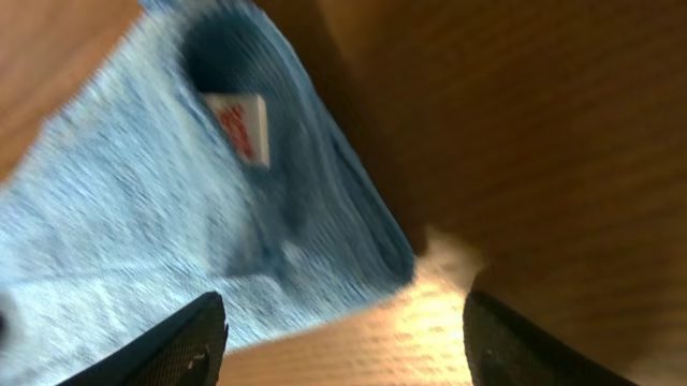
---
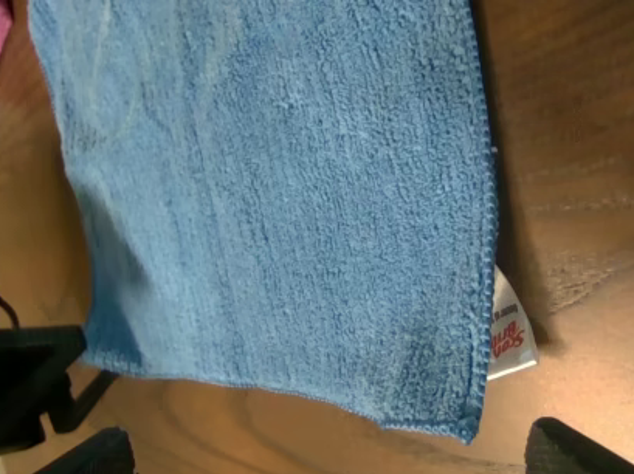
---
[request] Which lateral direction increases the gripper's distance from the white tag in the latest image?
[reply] Left.
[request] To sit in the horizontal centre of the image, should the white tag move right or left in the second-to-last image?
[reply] Right.
